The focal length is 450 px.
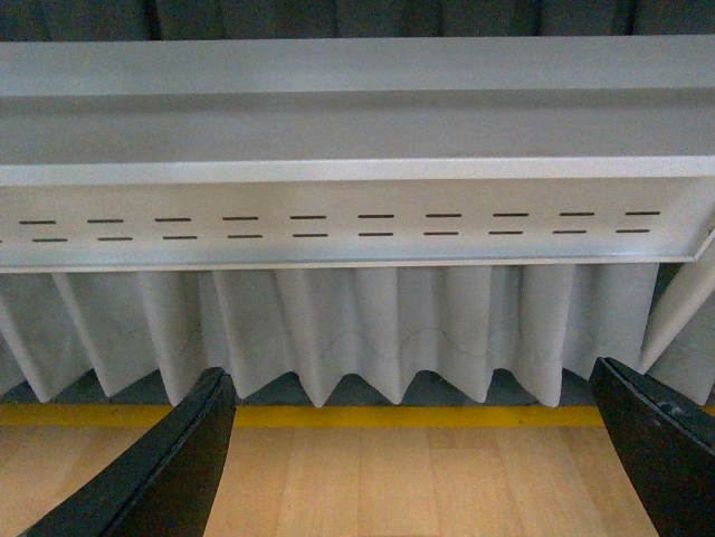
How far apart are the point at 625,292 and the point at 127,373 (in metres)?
0.851

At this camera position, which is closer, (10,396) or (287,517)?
(287,517)

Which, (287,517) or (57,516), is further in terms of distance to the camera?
(287,517)

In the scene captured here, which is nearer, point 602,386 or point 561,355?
point 602,386

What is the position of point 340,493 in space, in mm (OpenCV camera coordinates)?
(-28, 344, 692)

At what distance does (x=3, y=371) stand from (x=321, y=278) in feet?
1.915

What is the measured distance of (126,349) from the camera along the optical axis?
0.807 m

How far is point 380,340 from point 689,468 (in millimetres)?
666

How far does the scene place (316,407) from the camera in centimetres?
75.9

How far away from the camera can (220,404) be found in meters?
0.089

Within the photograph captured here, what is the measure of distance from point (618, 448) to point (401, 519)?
657 mm

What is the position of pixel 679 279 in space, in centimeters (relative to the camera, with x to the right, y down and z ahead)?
(47.4, 0.8, 64.9)

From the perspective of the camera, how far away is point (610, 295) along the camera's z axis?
683 millimetres

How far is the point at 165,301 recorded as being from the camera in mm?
694

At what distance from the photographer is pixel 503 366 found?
2.650ft

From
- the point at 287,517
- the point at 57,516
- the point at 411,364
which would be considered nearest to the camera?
the point at 57,516

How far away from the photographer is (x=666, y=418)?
0.077 m

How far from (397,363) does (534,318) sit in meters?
0.235

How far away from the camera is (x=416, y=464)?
733mm

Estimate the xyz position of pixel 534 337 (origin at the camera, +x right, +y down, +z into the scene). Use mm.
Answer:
(286, 103, 719)

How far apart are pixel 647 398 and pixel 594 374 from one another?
0.015 m

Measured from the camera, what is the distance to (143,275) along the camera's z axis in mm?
666

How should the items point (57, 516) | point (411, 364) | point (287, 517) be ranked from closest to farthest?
point (57, 516) < point (287, 517) < point (411, 364)
